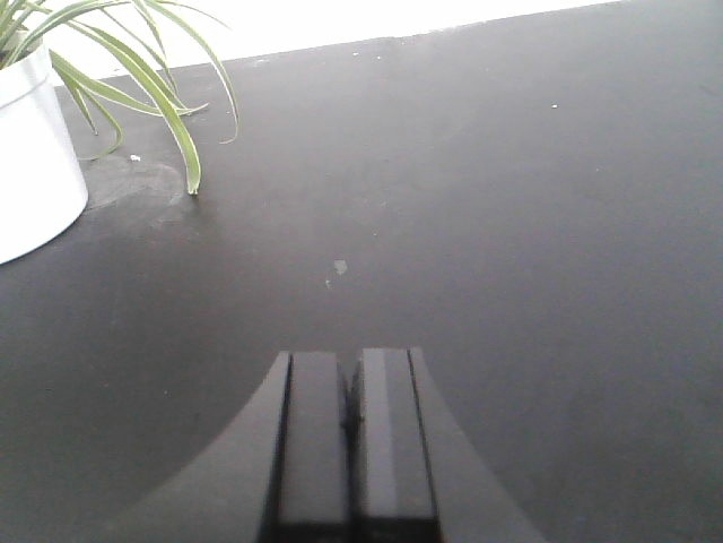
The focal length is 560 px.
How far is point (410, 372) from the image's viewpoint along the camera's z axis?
105 mm

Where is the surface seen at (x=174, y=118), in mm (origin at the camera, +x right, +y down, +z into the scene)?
(-158, -117, 503)

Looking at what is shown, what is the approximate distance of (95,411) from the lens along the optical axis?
0.29 metres

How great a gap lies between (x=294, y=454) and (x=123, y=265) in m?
0.35

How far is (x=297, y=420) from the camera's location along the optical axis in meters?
0.10

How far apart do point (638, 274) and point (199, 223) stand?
0.31 metres

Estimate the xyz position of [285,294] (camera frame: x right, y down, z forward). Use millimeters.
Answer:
(-40, 29, 349)

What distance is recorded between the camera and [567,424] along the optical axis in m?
0.25

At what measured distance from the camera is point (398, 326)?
311 millimetres

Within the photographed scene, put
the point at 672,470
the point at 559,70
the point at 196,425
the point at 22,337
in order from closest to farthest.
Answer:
the point at 672,470 → the point at 196,425 → the point at 22,337 → the point at 559,70

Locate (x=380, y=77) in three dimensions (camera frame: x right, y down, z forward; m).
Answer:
(0.035, -0.193, 0.631)

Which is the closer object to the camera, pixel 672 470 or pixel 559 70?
pixel 672 470

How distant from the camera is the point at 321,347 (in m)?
0.31

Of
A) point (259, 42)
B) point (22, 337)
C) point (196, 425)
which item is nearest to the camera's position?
point (196, 425)

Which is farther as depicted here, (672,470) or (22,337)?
(22,337)

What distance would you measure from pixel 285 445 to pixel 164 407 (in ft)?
0.73

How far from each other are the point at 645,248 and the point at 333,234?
19.7cm

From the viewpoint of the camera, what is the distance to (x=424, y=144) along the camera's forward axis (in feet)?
1.59

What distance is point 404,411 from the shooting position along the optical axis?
0.10 metres

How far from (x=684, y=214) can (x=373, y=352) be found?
12.46 inches

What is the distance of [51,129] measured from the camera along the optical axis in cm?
42.5

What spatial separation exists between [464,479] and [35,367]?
1.058 feet

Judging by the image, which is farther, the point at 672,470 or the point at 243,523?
the point at 672,470
